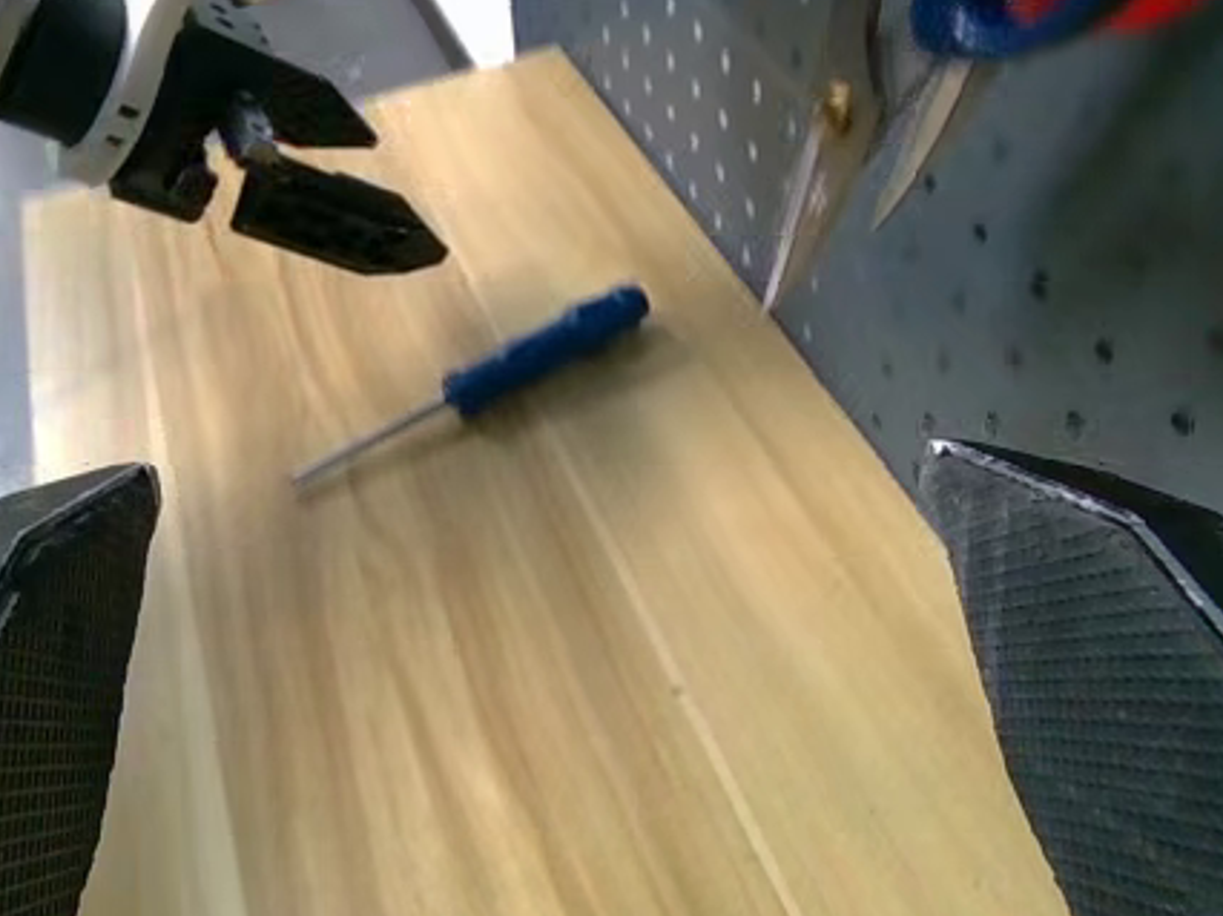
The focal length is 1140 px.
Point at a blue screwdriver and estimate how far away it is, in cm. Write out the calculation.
Pixel: (587, 325)
Edges: (294, 483), (643, 297)
Apparent span = sqrt((643 - 294)^2 + (483 - 297)^2) = 395 px
Actual span ≈ 15.2 cm
Depth = focal length * actual span / apparent span = 1140 * 15.2 / 395 = 43.9 cm
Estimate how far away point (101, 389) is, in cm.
47.4
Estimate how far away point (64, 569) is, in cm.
8.0
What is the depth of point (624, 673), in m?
0.347
